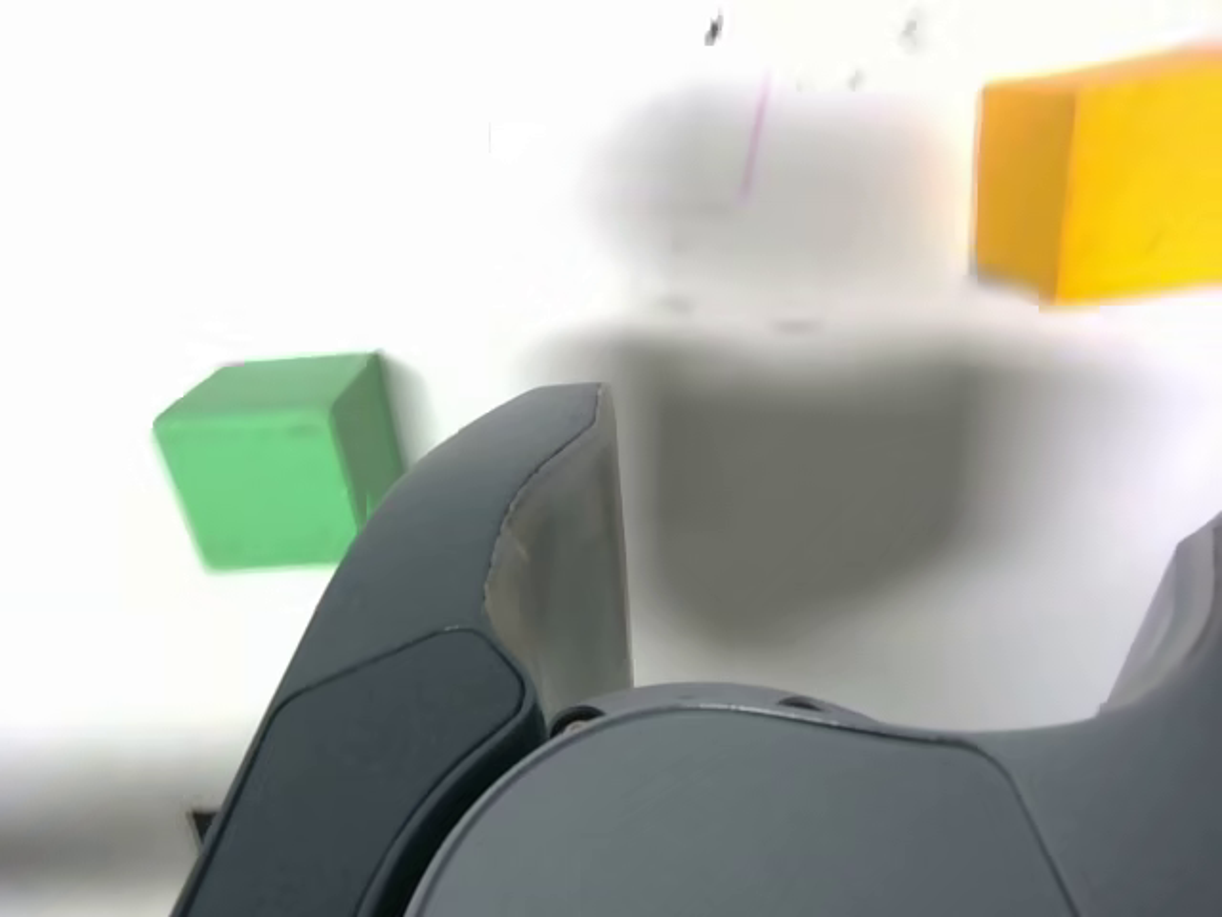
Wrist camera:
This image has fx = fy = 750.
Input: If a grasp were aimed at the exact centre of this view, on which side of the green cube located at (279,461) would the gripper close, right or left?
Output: right
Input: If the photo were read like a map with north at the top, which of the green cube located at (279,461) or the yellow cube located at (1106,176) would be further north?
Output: the yellow cube
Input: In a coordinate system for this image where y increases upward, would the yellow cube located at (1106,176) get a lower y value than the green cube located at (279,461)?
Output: no
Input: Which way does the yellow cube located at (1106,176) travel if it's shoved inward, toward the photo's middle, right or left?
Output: left
